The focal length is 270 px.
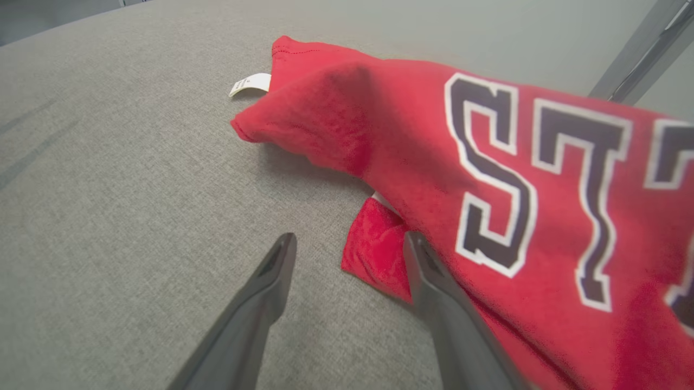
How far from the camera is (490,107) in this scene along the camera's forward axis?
0.087 m

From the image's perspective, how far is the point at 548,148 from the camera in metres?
0.083

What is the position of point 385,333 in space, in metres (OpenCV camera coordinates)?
(0.016, 0.048, 0.110)

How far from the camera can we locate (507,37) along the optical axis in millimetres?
475

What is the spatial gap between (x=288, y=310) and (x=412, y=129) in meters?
0.089

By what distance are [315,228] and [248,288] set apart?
6.3cm

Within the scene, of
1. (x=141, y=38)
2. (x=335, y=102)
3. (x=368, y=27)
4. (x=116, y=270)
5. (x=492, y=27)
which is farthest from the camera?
(x=492, y=27)

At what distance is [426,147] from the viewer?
93mm

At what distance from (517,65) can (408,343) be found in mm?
589

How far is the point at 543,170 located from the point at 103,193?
0.716 feet

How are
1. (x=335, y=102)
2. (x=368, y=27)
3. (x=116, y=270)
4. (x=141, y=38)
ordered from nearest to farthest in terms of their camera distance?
(x=335, y=102), (x=116, y=270), (x=141, y=38), (x=368, y=27)

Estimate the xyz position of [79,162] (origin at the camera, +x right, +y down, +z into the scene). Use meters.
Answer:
(-0.174, -0.035, 0.169)

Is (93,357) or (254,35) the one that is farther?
(254,35)

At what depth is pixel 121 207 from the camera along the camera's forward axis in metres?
0.149

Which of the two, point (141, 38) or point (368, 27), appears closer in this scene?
point (141, 38)

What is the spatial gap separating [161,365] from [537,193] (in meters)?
0.155

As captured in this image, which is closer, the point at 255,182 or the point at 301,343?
the point at 301,343

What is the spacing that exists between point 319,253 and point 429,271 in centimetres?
6.0

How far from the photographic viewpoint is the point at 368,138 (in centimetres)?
11.6

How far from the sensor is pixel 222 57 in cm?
24.8

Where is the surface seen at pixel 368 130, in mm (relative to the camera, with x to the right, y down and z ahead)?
(9, -36, 113)

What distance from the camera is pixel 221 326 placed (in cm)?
6.5

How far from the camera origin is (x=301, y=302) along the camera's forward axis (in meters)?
0.118
